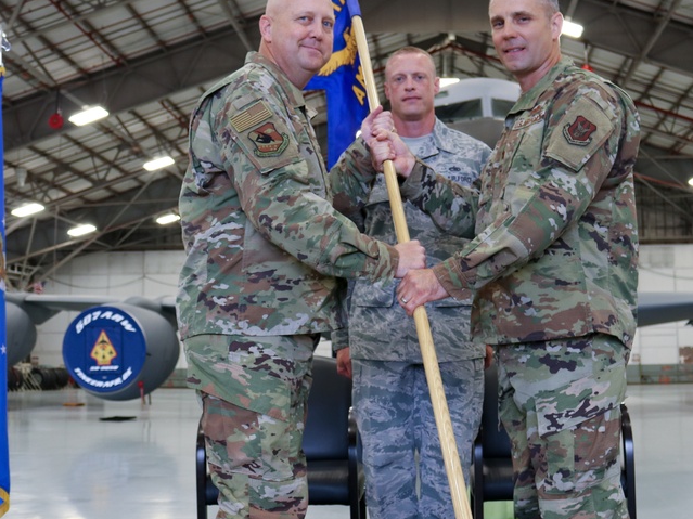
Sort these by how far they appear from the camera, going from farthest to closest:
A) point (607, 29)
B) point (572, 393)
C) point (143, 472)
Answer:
point (607, 29)
point (143, 472)
point (572, 393)

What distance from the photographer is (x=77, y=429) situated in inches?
458

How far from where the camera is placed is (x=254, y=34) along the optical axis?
16385mm

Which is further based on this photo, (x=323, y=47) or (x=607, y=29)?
(x=607, y=29)

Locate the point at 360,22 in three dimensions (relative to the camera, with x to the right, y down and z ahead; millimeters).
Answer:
(49, -825, 3026)

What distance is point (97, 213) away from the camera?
26.6 meters

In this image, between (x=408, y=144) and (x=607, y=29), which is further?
(x=607, y=29)

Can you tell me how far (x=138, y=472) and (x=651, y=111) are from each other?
17481 millimetres

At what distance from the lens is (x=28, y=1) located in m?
13.5

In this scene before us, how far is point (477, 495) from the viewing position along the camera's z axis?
10.7ft

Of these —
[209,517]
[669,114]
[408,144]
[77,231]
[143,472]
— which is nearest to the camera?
[408,144]

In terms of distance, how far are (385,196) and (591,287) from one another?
1.14m

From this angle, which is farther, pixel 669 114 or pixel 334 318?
pixel 669 114

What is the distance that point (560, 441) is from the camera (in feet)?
7.30

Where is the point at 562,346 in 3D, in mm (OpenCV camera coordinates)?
(566, 228, 2276)

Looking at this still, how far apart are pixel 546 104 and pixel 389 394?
1242 mm

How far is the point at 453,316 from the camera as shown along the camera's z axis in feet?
10.5

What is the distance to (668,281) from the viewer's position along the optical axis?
2604cm

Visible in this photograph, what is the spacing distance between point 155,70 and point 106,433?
8.09 meters

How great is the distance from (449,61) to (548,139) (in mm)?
21105

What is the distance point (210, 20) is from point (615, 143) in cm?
1486

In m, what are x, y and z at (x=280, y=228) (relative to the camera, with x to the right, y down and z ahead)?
(-0.17, -0.08, 2.28)

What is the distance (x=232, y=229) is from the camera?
2.45 m
